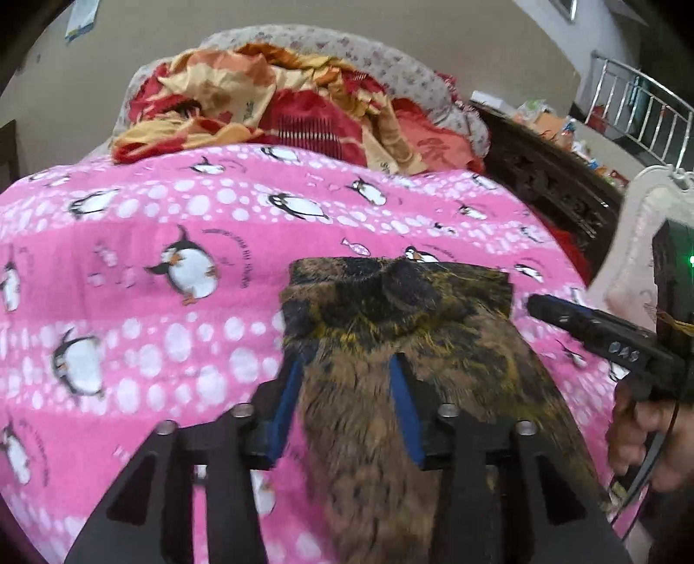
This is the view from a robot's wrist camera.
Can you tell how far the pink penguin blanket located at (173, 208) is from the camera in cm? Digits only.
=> 16.7
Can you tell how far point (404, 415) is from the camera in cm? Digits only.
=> 8.4
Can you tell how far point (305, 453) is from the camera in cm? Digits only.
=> 12.9
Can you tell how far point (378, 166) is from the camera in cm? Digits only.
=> 61.1
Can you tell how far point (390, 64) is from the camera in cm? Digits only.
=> 62.1
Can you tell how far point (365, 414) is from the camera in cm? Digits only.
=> 12.3
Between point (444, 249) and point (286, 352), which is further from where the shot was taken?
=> point (444, 249)
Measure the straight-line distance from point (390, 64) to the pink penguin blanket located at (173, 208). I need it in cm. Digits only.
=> 84.8
